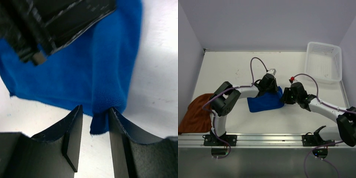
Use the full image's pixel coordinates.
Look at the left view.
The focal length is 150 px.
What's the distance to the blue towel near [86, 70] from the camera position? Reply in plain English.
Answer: Measured from the camera, the blue towel near [86, 70] is 0.19 m away.
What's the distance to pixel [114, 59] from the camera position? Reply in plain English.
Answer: Measured from the camera, pixel [114, 59] is 0.15 m away.
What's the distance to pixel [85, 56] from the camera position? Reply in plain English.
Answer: Measured from the camera, pixel [85, 56] is 0.19 m away.
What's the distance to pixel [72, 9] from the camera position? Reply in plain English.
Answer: Measured from the camera, pixel [72, 9] is 0.12 m away.
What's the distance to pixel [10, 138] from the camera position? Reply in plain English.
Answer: Measured from the camera, pixel [10, 138] is 0.03 m away.
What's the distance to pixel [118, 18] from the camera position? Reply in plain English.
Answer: Measured from the camera, pixel [118, 18] is 0.15 m away.
